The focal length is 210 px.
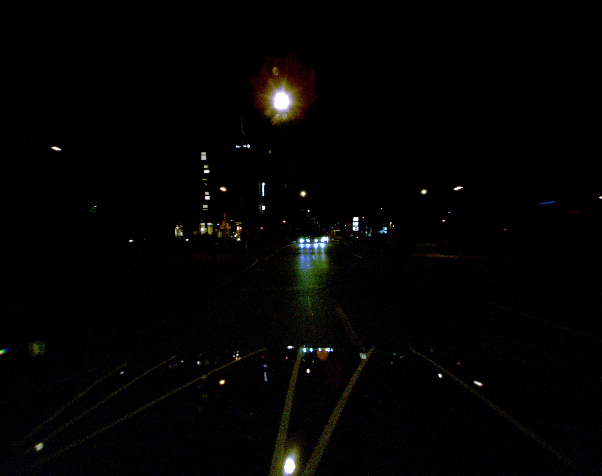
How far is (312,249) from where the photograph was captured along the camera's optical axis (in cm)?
2345

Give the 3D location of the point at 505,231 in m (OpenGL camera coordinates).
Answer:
(36.31, 1.57, -37.74)

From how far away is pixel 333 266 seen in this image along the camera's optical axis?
37.7 ft

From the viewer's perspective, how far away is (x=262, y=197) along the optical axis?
1847 inches

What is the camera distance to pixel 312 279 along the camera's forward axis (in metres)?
8.19

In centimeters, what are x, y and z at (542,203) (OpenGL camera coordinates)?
(731, 113, -644)

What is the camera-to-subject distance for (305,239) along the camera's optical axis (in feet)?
164

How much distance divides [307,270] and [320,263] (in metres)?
2.45

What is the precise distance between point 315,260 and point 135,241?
116 feet

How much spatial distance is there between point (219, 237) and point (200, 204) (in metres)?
10.0

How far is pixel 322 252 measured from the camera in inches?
802

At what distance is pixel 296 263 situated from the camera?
13.5 metres

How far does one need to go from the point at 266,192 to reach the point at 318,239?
17401mm

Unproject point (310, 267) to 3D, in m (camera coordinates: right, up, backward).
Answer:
(0.47, -1.45, -11.49)

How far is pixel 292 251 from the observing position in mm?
21993

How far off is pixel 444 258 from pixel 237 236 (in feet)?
120

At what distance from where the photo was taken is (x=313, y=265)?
11.9m
